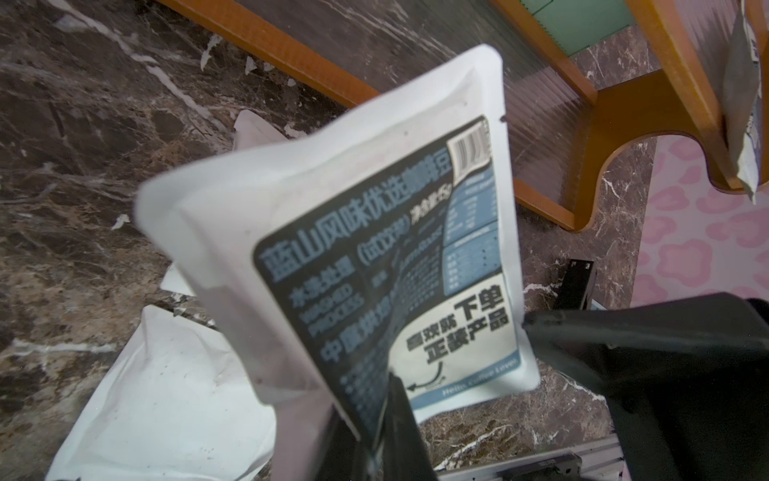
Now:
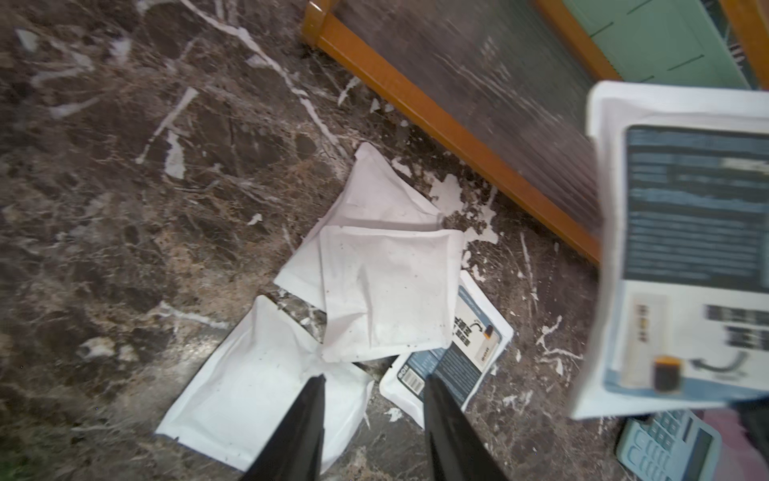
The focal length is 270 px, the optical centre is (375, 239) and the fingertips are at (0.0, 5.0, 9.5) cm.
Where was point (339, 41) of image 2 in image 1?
out of view
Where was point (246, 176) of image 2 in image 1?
[94, 172]
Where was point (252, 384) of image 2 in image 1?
[157, 402]
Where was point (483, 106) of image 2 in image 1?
[381, 53]
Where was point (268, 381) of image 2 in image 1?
[176, 394]
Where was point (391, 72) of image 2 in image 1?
[253, 22]
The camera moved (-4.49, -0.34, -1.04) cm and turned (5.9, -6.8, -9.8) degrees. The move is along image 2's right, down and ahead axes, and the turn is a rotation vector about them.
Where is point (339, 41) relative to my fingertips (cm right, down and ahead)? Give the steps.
In image 1: out of view, so can't triangulate
Depth ≈ 18.2 cm
Right of the camera ≈ -2.4 cm
Down from the camera ≈ -12.6 cm
Offset = (right, down, depth) - fingertips = (-2.4, -12.6, 18.2) - (0.0, 5.0, 9.5) = (-2.4, -17.6, 8.7) cm
Is that point where the fingertips would close? no
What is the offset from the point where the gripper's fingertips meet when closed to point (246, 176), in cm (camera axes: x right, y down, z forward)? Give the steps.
In image 1: (94, 172)
Lens distortion: small
Corrected for the turn = (94, 172) rotated by (-5.9, 6.8, 9.8) degrees = (170, 168)
Disparity in x = 170 - 246 = -76 px
Pixels from centre = 170 - 375 = -205 px
Depth = (focal length * move right - pixels from centre * move ahead) / disparity = (270 * (-4.49) - (-205) * (-1.04)) / (-76) = (-1212.3 - 213.2) / (-76) = -1425.5 / (-76) = 18.8 cm
Right of the camera ≈ -9.0 cm
Down from the camera ≈ -4.1 cm
Offset = (right, down, depth) - fingertips = (-9.0, -4.1, 18.8) - (0.0, 5.0, 9.5) = (-9.0, -9.1, 9.3) cm
Is that point where the fingertips would close? no
